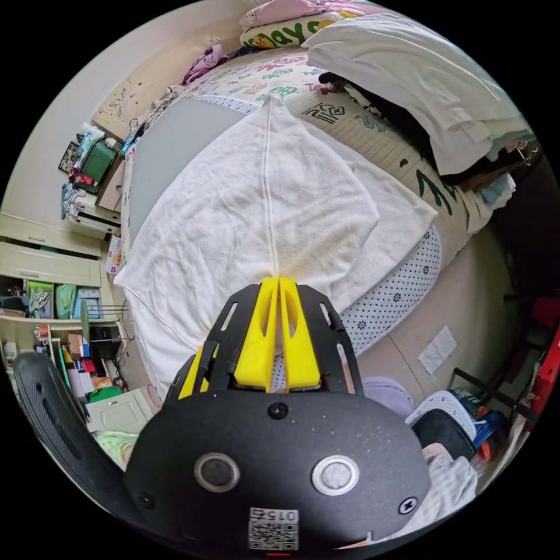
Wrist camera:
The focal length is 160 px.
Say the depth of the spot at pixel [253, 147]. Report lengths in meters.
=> It's roughly 0.22 m from the lens.
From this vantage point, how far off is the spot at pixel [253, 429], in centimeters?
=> It's roughly 4 cm from the lens.
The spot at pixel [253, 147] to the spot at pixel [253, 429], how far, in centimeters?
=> It comes to 33 cm.
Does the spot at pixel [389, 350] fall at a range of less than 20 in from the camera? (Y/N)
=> N.
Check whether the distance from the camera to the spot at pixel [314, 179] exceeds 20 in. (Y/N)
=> N.
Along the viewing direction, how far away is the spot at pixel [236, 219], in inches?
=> Its depth is about 8 in.
